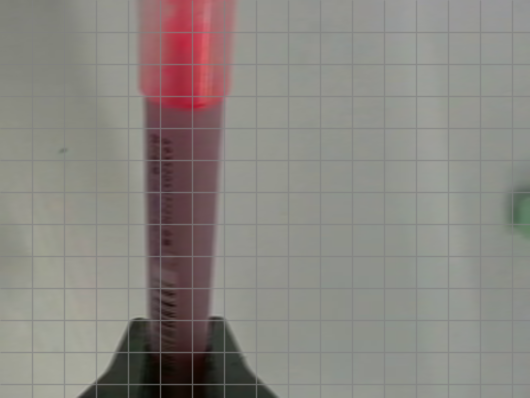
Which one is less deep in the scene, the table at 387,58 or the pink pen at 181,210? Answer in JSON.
{"value": "pink pen"}
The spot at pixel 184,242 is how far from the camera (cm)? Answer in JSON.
{"value_cm": 10.6}
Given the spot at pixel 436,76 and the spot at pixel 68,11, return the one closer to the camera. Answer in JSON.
{"value": "spot at pixel 68,11"}
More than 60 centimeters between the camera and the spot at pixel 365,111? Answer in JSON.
{"value": false}
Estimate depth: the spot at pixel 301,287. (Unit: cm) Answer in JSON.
{"value_cm": 26.5}
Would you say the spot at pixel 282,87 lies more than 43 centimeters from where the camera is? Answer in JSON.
{"value": false}
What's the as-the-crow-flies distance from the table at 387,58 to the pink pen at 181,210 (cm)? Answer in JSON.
{"value_cm": 20.3}
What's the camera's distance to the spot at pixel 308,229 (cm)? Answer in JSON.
{"value_cm": 26.5}
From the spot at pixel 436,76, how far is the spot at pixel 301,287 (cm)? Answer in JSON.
{"value_cm": 11.9}
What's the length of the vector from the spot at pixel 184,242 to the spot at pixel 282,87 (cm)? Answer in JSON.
{"value_cm": 15.4}
